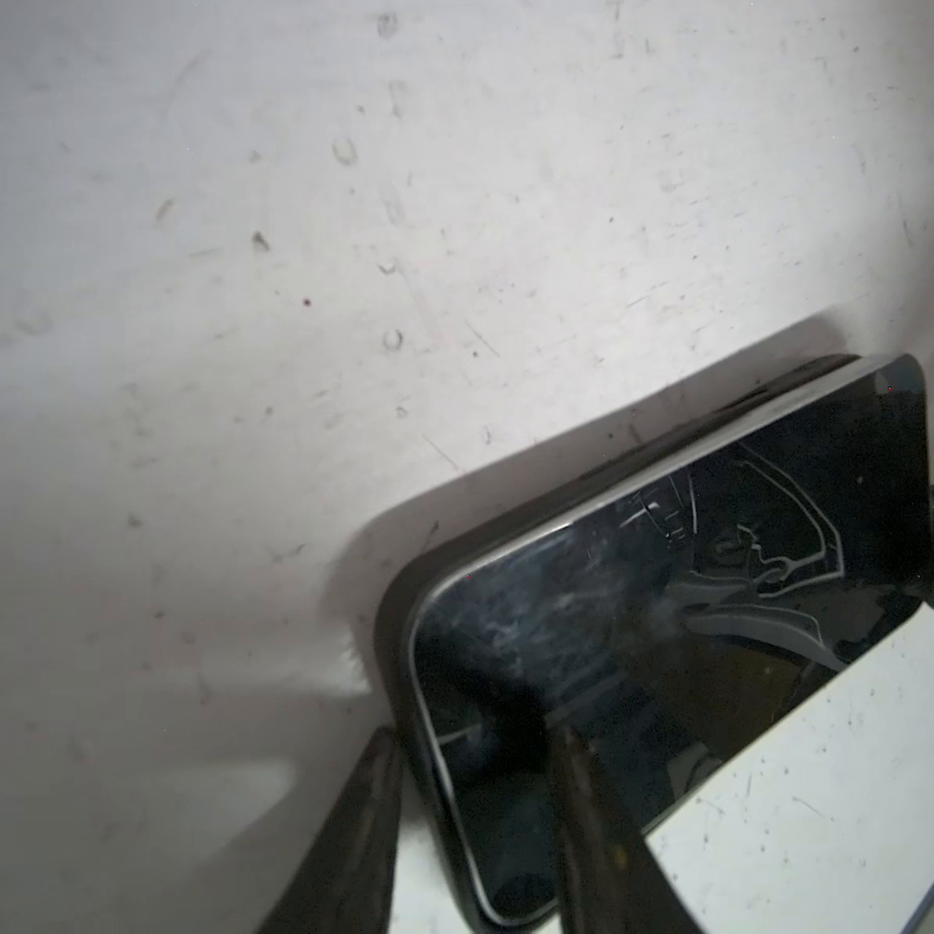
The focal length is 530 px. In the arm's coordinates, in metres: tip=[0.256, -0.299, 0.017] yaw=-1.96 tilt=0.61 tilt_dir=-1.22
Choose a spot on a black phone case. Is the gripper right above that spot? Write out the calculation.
Black phone case: at (396, 613)
Where the gripper would land: (468, 757)
Offset right in the picture ≈ -0.013 m
Offset up in the picture ≈ 0.026 m
Picture right, in the arm's axes = (cos(yaw), sin(yaw)) = (cos(-1.96), sin(-1.96)) = (-0.379, -0.925)
Picture up, in the arm's axes = (-sin(yaw), cos(yaw)) = (0.925, -0.379)
Move = offset right × picture right + offset up × picture up = -0.013 × (-0.379, -0.925) + 0.026 × (0.925, -0.379) = (0.029, 0.002) m
Target = tip + move = (0.256, -0.299) + (0.029, 0.002) = (0.285, -0.297) m
Length of the move = √(0.029² + 0.002²) = 0.029 m
Lined up (within 0.02 m)? 0.029 ≥ 0.02, so no
